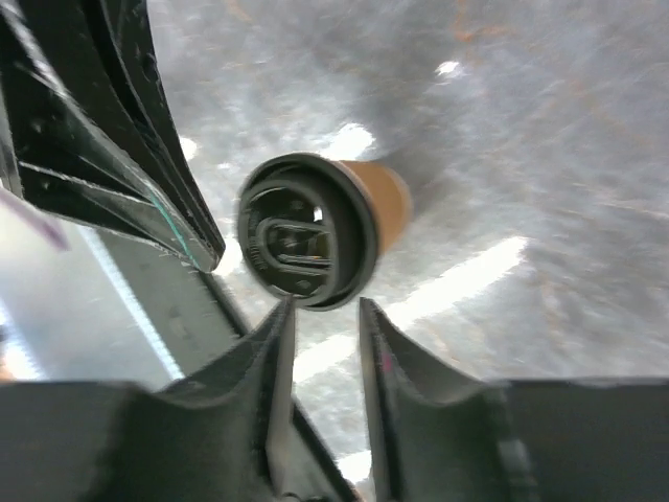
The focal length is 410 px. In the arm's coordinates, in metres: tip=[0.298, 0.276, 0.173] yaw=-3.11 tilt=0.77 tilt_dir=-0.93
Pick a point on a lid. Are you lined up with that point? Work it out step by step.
Lid: pixel (301, 232)
Going straight down, the gripper lands at: (441, 228)
Error right in the picture ≈ -0.047 m
Error up in the picture ≈ 0.012 m
Picture right, in the arm's axes = (cos(yaw), sin(yaw)) = (cos(-3.11), sin(-3.11)) = (-1.000, -0.032)
Picture up, in the arm's axes = (-sin(yaw), cos(yaw)) = (0.032, -1.000)
Move = error right × picture right + error up × picture up = -0.047 × (-1.000, -0.032) + 0.012 × (0.032, -1.000) = (0.047, -0.010) m
Target = tip + move = (0.298, 0.276) + (0.047, -0.010) = (0.345, 0.266) m
Length of the move = √(0.047² + (-0.010)²) = 0.048 m
Lined up (within 0.02 m)? 0.048 ≥ 0.02, so no
